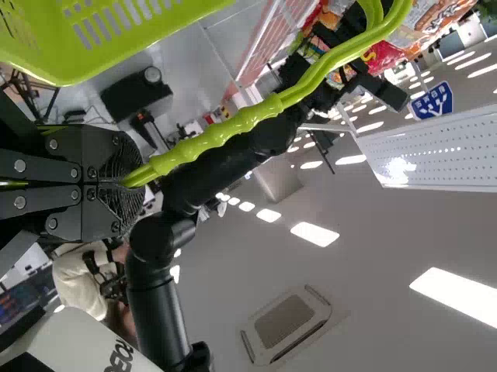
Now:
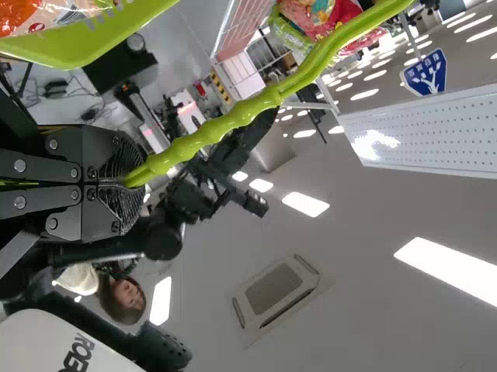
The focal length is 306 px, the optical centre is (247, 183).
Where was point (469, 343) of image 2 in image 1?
out of view
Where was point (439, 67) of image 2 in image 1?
[446, 99]
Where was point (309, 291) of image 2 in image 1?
[321, 324]
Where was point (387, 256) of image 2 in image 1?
[403, 287]
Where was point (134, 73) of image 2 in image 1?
[150, 103]
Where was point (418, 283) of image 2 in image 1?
[437, 315]
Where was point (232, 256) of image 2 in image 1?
[240, 286]
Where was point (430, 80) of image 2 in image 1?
[437, 111]
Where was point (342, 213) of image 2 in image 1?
[353, 243]
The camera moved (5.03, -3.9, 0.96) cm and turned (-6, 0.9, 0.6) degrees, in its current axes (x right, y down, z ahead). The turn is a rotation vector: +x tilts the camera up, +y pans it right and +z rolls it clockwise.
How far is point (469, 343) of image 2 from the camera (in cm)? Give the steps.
Same point in image 1: out of view, so can't triangulate
Estimated depth: about 159.6 cm
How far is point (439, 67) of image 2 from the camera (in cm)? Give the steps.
Same point in image 1: (446, 99)
Lens distortion: small
With the camera's turn undone = (446, 99) rotated by (6, -0.9, -0.6) degrees = (445, 62)
Parallax in x = 445 - 439 = 6 px, too small to triangulate
Estimated depth: about 254.9 cm
